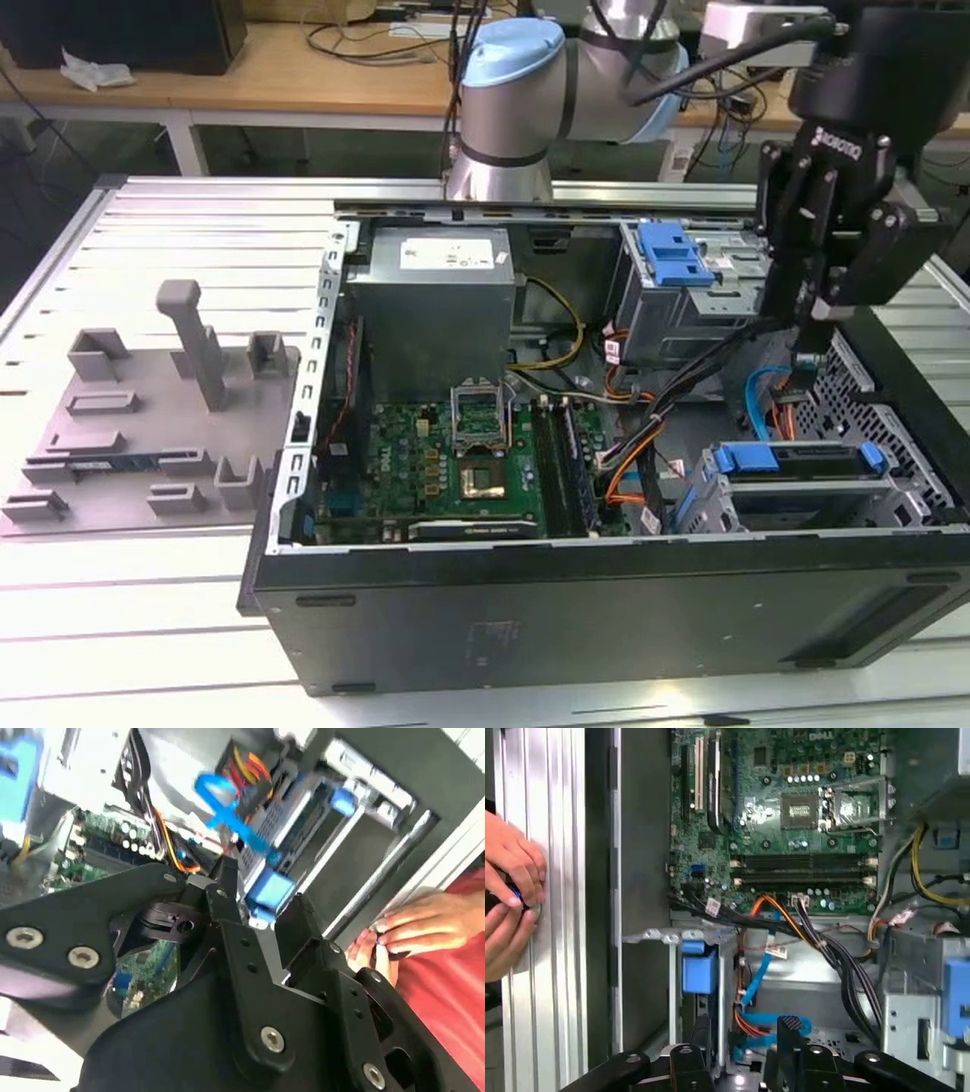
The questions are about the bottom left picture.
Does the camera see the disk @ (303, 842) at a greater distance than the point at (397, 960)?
No
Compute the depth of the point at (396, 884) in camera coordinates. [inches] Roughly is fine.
9in
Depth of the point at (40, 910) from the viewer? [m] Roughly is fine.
0.07m
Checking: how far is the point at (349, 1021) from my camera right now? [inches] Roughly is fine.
3in
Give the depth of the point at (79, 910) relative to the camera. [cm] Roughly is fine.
7cm
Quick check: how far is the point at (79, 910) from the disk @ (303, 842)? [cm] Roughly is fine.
18cm
